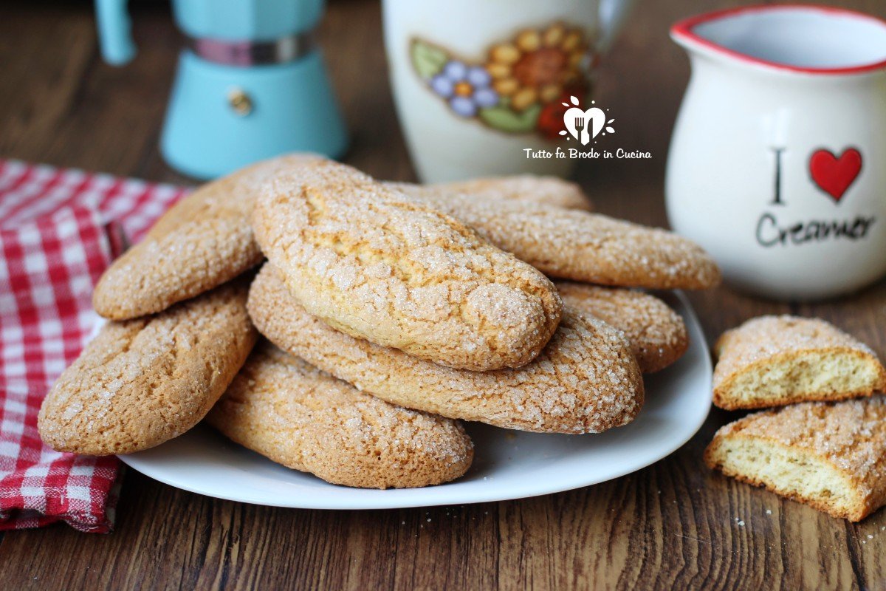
bigger (the biscotti cookie @ (490, 397) or the pile of biscotti @ (373, 319)) - the pile of biscotti
the pile of biscotti @ (373, 319) range from camera - 15.1 in
the biscotti cookie @ (490, 397) ↔ the pile of biscotti @ (373, 319) distance - 1.5 in
